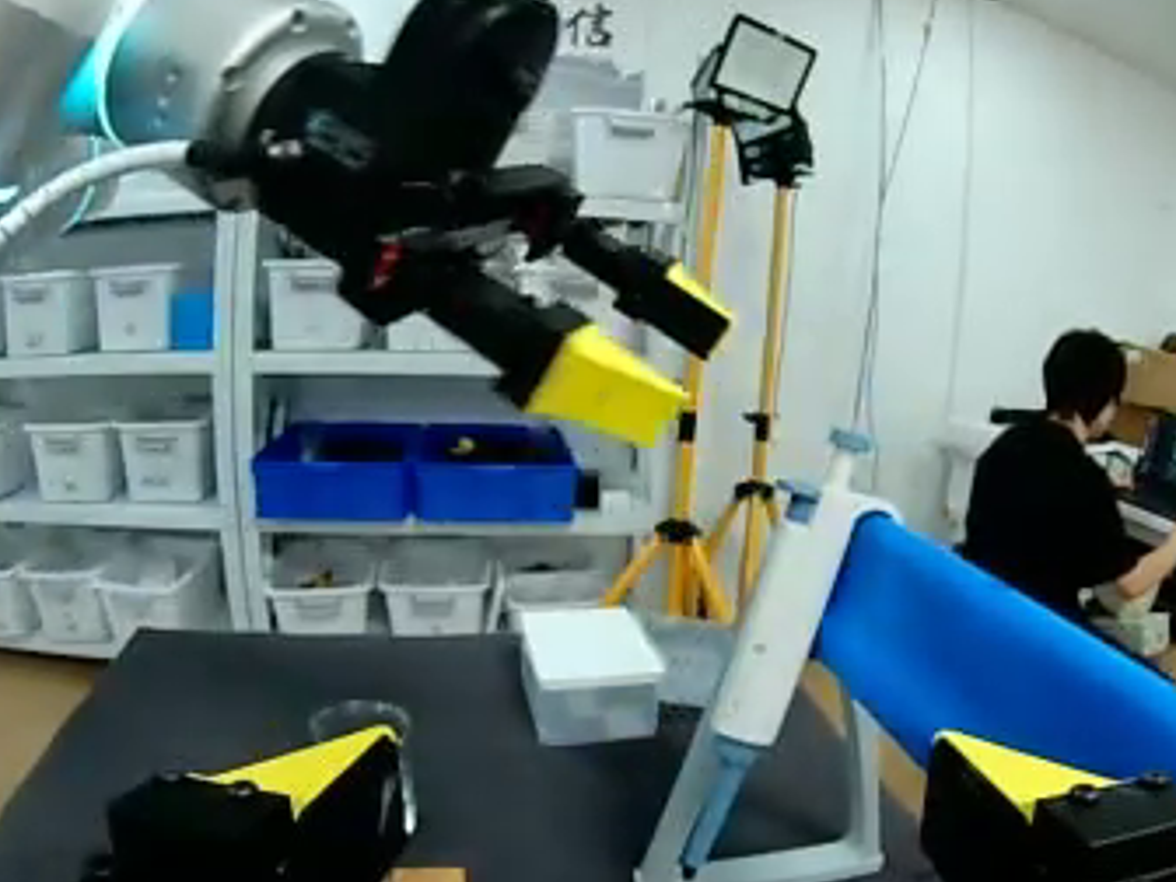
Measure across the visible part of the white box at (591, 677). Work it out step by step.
Actual span ≈ 11.2 cm
Edge pixels: (523, 677), (663, 677)
Span in pixels = 663 − 523 = 140 px
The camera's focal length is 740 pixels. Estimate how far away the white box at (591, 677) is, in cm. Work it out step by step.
Distance = focal length × actual span / span in pixels = 740 × 11.2 / 140 = 59.2 cm
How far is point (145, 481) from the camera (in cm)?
167.8
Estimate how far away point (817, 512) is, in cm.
30.3
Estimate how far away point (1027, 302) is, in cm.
278.2
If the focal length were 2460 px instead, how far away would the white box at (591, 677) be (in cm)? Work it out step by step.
Distance = focal length × actual span / span in pixels = 2460 × 11.2 / 140 = 196.8 cm
